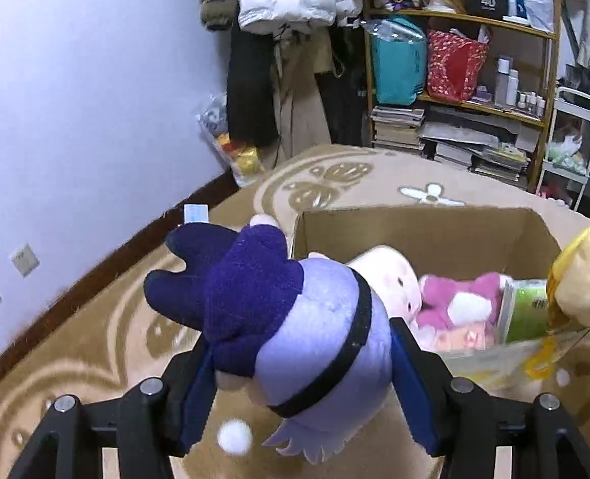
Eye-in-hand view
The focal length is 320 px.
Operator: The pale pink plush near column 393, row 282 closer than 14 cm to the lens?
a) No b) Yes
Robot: a)
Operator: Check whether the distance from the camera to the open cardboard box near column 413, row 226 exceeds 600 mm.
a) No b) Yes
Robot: a)
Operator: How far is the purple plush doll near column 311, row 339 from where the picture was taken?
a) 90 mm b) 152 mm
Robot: a)
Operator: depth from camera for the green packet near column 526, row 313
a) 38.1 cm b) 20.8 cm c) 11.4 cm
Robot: b)
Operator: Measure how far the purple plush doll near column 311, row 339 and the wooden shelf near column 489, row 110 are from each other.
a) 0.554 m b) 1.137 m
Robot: b)
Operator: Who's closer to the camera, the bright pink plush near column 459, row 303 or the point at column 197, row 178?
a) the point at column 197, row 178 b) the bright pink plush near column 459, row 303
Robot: b)
